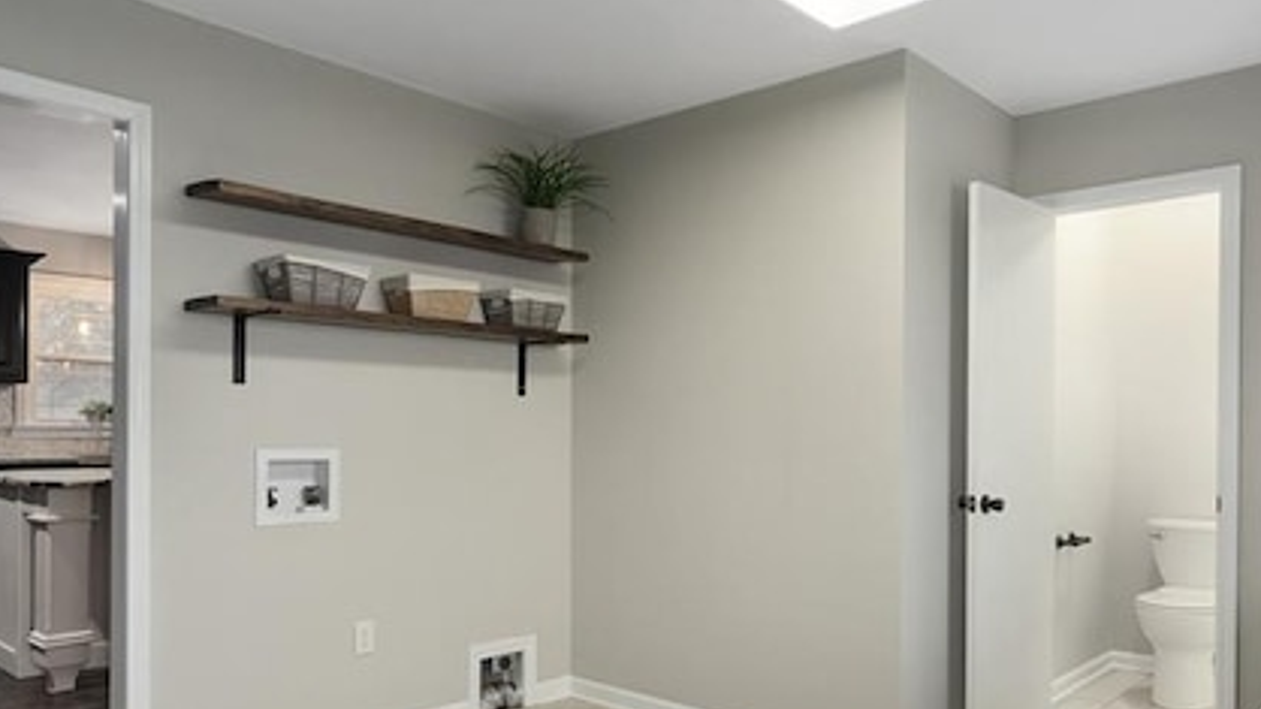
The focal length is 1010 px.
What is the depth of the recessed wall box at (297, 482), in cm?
339.3
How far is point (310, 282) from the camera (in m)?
3.262
